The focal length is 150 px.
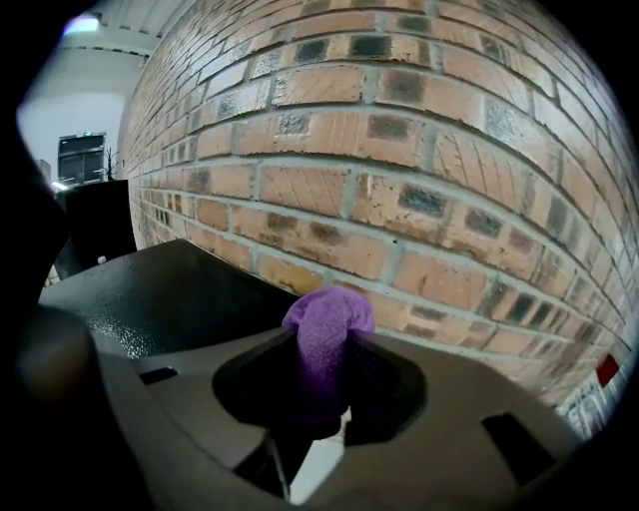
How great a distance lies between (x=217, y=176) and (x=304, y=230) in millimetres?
184

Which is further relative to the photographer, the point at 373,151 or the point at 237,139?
the point at 237,139

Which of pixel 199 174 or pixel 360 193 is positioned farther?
pixel 199 174

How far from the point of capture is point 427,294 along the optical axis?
0.145 m

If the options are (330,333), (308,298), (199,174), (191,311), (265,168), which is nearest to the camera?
(330,333)

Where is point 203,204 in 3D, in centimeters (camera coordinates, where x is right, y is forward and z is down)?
(-22.7, 24.1, -9.2)

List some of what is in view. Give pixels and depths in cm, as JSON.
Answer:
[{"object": "purple cloth", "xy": [324, 324], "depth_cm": 9.3}]

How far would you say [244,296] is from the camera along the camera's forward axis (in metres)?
0.174

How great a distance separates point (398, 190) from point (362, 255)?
76 millimetres

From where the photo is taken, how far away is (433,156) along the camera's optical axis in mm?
104

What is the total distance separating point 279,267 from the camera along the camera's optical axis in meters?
0.211

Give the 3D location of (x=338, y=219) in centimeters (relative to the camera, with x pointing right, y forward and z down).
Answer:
(2.0, 15.8, -3.5)

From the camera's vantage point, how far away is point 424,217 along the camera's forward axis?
12.5cm

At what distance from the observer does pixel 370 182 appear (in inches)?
5.28

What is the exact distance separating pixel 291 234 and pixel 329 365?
0.483ft

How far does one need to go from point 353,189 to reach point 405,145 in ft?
0.216

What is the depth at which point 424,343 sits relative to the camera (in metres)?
0.164

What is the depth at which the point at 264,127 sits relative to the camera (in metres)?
0.152
